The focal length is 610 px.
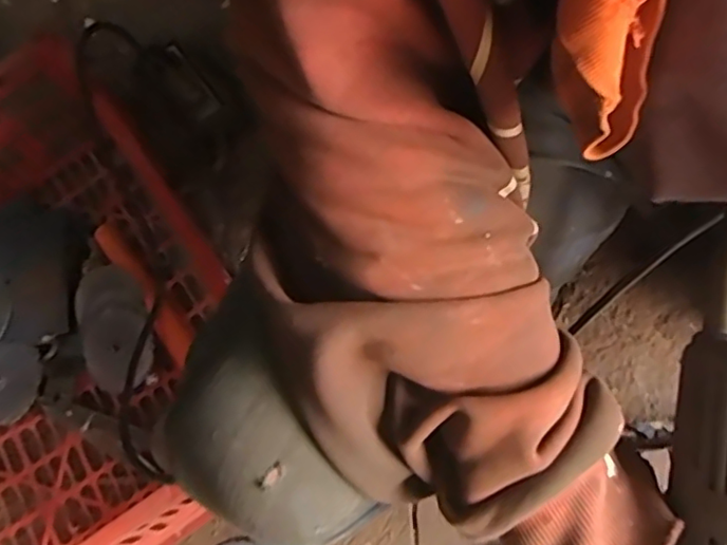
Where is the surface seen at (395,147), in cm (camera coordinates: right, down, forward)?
(1.2, -4.6, 22.5)

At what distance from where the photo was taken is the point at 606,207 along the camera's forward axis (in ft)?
1.275

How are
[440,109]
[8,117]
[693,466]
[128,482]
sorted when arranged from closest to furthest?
[440,109], [693,466], [128,482], [8,117]

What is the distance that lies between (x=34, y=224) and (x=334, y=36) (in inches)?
22.34

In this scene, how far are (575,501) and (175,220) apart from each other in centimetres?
50.0

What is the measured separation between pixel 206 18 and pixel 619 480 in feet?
2.270

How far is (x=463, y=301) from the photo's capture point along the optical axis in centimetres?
23.5

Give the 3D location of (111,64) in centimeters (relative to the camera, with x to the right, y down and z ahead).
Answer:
(-23.9, -19.7, 59.0)

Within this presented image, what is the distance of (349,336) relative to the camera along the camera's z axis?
23.2 cm

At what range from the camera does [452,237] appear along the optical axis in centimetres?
23.8

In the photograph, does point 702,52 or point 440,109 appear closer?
point 702,52

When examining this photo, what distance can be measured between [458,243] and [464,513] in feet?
0.361

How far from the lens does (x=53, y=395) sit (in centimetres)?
57.7

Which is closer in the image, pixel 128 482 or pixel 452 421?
pixel 452 421

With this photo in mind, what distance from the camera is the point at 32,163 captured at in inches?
25.85

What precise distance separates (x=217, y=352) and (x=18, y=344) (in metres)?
0.415

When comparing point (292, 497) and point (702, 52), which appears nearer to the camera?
point (702, 52)

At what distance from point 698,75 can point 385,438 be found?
6.95 inches

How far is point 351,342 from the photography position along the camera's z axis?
0.770ft

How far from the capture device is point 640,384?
555 millimetres

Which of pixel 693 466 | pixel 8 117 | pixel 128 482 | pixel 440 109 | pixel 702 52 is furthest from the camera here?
pixel 8 117

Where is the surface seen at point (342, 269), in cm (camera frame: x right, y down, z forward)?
(-0.8, -0.1, 24.1)

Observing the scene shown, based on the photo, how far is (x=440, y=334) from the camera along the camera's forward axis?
0.233 meters
